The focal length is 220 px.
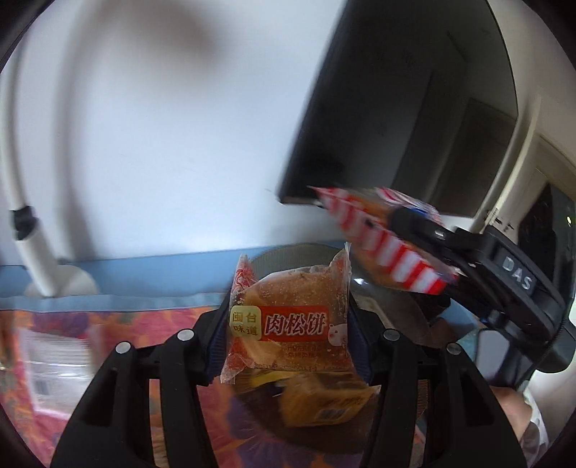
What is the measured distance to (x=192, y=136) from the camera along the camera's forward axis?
0.741 ft

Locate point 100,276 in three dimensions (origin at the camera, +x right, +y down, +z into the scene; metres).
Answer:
(-0.271, 0.057, 0.232)

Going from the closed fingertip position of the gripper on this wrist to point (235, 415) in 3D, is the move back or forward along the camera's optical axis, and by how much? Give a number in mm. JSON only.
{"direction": "forward", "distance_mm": 33}

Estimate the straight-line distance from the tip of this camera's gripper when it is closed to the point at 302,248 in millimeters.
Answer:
164

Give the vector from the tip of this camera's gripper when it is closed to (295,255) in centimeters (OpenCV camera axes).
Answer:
(1.0, -1.1, 15.4)

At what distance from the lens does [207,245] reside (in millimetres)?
341

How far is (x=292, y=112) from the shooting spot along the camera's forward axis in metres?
0.258

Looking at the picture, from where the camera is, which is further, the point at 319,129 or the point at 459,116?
the point at 459,116

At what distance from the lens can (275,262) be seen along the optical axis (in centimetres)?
26.6

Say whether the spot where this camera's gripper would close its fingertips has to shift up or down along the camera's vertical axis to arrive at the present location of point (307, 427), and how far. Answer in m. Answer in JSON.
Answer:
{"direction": "down", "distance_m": 0.144}

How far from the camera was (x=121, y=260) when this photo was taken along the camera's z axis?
0.884ft

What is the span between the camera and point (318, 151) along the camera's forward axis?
199mm

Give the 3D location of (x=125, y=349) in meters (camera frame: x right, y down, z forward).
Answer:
(-0.060, 0.041, 0.057)

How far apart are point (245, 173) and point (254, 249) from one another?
0.466 ft

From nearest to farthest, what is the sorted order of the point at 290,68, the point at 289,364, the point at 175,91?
the point at 289,364 < the point at 175,91 < the point at 290,68

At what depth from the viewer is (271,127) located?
26.3cm

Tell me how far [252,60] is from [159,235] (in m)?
0.267

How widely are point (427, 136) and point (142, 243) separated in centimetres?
44.4

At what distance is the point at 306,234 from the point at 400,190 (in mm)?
201

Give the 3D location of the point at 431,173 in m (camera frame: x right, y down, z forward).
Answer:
(0.244, -0.108, 0.308)

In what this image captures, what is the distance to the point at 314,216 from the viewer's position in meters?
0.411

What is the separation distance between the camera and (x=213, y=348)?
7.2 cm

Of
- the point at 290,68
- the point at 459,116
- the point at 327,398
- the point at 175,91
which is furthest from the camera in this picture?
the point at 459,116

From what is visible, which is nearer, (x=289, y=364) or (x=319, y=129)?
(x=289, y=364)

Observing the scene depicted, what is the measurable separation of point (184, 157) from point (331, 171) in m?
0.174

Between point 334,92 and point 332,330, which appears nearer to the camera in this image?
point 332,330
